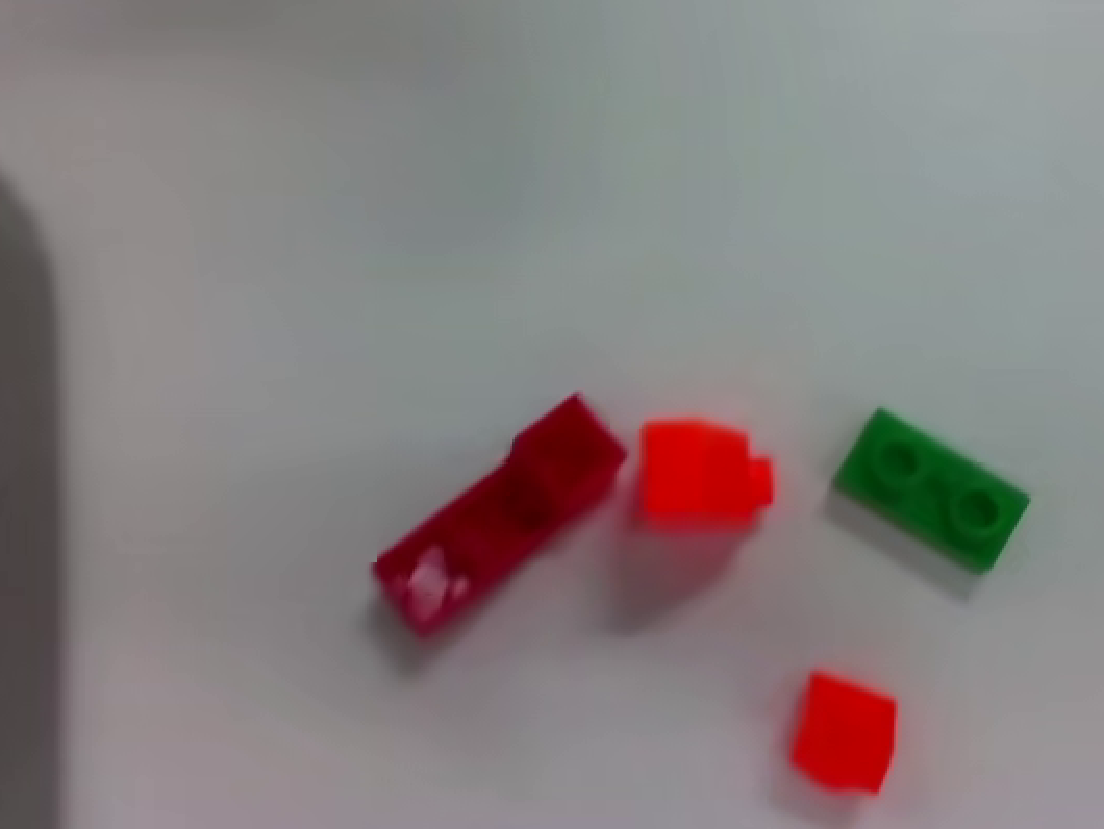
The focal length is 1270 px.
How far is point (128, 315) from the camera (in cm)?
25.2
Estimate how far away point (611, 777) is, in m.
0.226
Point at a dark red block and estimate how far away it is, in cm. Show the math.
Position in the image: (557, 473)
Opposite edges: (394, 603), (607, 429)
Apparent span = sqrt((607 - 394)^2 + (603 - 429)^2) = 275 px
Actual span ≈ 4.9 cm
Depth = focal length * actual span / apparent span = 1270 * 4.9 / 275 = 22.6 cm
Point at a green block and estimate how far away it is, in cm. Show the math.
Position in the image: (900, 473)
Opposite edges: (855, 446), (1007, 537)
Apparent span = sqrt((1007 - 855)^2 + (537 - 446)^2) = 177 px
Actual span ≈ 3.0 cm
Depth = focal length * actual span / apparent span = 1270 * 3.0 / 177 = 21.5 cm
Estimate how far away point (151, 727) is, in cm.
23.2
